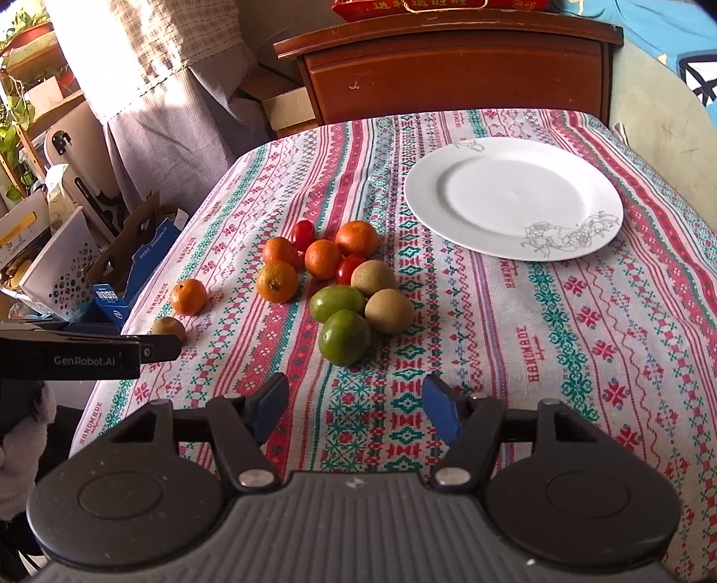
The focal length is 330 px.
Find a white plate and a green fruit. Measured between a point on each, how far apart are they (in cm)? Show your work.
White plate: at (501, 197), depth ≈ 26.6 cm
Green fruit: at (344, 339), depth ≈ 18.1 cm
Difference in the image plane ≈ 17.7 cm
Depth difference = 26.6 - 18.1 = 8.5 cm
Total distance = √(difference in the image plane² + depth difference²) = √(17.7² + 8.5²) = 19.6 cm
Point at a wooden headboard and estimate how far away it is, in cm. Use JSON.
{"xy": [456, 59], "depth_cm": 34.4}
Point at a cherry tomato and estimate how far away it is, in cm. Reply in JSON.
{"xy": [352, 262], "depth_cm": 23.8}
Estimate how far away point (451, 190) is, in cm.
28.6
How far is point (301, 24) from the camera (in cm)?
63.2
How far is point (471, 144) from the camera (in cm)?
32.3
